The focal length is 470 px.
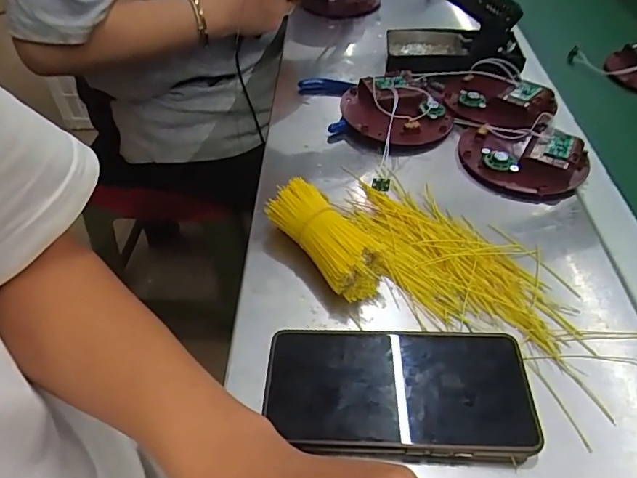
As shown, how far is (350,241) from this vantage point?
346 mm

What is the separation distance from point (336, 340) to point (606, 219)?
302 millimetres

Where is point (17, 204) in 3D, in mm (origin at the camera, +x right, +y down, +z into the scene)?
(-169, -19, 264)

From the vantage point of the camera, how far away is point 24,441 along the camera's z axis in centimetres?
25.1

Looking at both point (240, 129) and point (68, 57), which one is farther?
point (240, 129)

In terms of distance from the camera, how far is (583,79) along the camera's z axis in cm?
58.5

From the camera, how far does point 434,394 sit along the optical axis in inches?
11.42

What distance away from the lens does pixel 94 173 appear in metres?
0.318

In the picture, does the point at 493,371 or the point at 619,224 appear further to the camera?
the point at 619,224

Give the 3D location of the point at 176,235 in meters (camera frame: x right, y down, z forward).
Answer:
(-0.404, -0.009, 1.349)

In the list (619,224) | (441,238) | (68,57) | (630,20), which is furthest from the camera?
(630,20)

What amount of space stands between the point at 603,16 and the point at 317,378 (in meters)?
1.294

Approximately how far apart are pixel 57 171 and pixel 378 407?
0.239 metres

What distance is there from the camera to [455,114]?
0.511 metres

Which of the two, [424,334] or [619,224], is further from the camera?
[619,224]

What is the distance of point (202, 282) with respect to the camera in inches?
47.63

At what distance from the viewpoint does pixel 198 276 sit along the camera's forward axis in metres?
1.221

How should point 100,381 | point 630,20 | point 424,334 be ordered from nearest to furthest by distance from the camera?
point 100,381
point 424,334
point 630,20

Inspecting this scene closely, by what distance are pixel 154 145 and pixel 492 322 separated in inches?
24.21

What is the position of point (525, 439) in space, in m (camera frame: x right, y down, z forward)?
(0.118, 0.114, 0.268)

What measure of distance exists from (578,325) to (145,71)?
0.588 meters

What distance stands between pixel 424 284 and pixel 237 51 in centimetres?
47.2

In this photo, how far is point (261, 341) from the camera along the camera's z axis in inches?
13.38
